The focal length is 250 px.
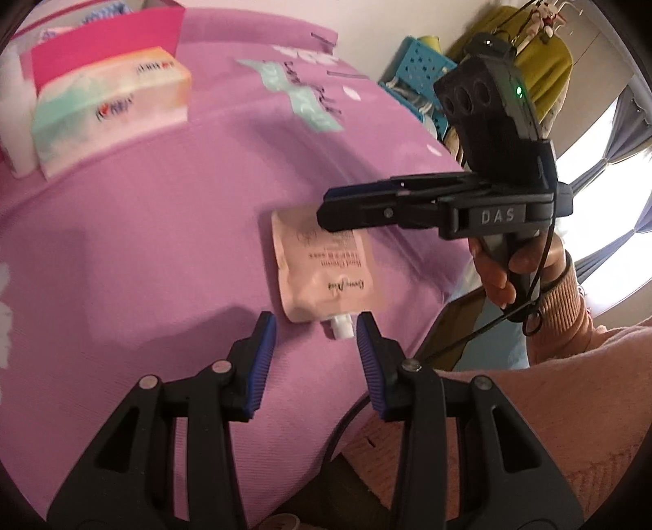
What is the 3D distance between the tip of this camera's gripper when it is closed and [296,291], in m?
0.03

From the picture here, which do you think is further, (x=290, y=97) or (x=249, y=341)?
(x=290, y=97)

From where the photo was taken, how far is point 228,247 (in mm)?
152

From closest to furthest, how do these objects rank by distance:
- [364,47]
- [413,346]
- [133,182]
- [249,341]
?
[249,341] < [133,182] < [413,346] < [364,47]

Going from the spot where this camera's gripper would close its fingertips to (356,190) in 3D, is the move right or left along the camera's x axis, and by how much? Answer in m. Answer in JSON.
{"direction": "right", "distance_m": 0.026}

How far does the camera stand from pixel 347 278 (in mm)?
162

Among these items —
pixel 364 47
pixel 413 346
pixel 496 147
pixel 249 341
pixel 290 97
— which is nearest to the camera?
pixel 249 341

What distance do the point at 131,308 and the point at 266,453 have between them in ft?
0.36

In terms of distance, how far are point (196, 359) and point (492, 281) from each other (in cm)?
20.4

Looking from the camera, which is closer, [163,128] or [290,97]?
[163,128]

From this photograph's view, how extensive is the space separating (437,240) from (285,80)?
27.6cm

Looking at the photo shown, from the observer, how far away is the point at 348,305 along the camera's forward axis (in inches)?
6.25

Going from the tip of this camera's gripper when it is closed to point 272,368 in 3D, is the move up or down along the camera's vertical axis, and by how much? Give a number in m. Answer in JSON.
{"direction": "down", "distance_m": 0.029}

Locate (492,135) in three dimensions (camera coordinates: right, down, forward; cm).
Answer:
(11.0, -7.5, 11.3)

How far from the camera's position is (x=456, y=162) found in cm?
41.1

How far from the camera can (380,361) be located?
77 millimetres

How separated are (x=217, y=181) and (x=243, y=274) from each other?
2.95 inches

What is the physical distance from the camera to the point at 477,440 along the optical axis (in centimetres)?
4.1

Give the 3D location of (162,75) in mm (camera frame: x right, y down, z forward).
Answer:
(-111, -131, 120)

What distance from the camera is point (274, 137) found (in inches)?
8.47

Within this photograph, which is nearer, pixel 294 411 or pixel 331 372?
pixel 294 411

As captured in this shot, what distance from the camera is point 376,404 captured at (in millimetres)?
68

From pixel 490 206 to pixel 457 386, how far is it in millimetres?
83

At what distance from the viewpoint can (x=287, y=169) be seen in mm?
203

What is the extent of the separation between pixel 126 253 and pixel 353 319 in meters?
0.15

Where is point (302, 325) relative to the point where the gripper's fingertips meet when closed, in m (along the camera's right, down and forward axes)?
(-0.008, 0.007, 0.020)

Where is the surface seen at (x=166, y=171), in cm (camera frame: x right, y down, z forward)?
(-11.0, -6.3, 15.2)
